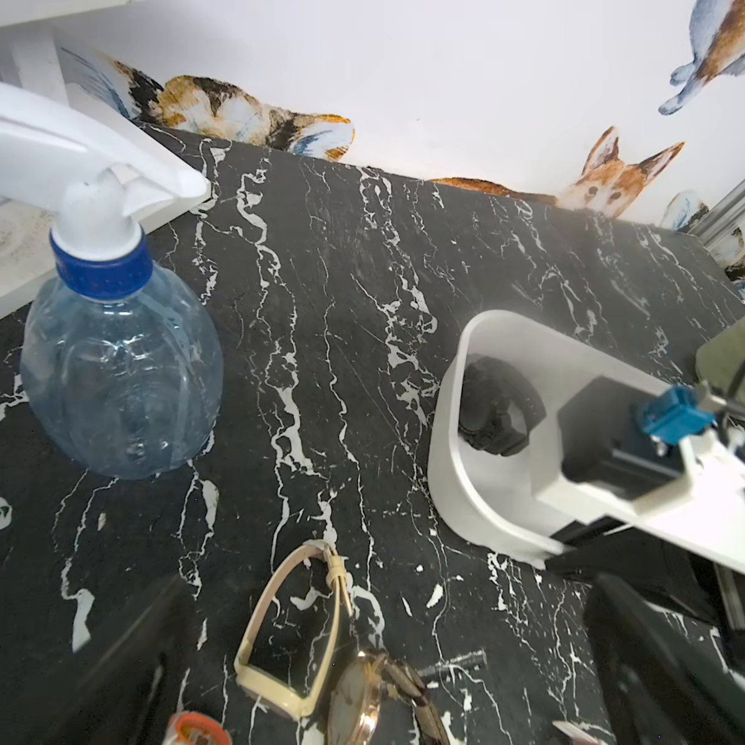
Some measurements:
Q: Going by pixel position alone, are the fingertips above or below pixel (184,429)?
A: Below.
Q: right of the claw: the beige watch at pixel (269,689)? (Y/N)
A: N.
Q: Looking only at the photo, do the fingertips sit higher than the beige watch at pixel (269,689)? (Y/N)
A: Y.
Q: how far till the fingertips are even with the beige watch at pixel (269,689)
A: 40 millimetres.
